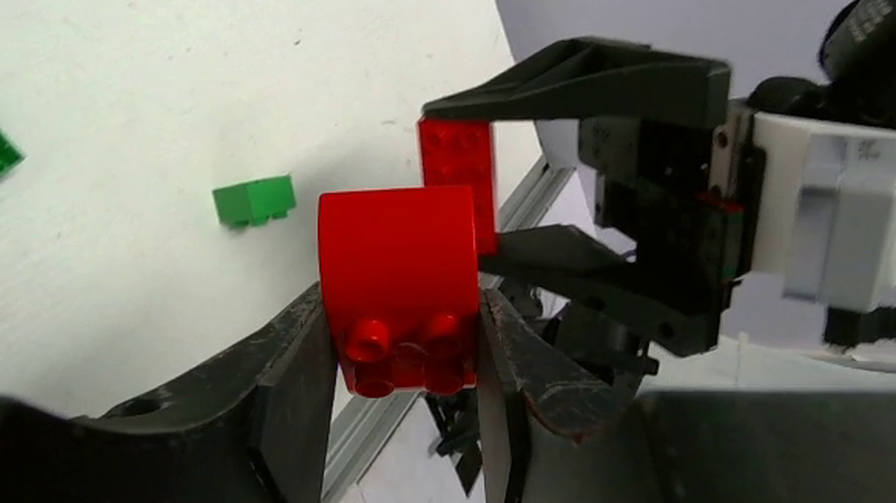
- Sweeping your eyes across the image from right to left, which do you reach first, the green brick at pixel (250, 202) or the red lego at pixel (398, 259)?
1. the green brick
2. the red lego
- 2.
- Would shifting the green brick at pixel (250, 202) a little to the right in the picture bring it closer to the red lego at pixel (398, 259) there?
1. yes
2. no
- 1.
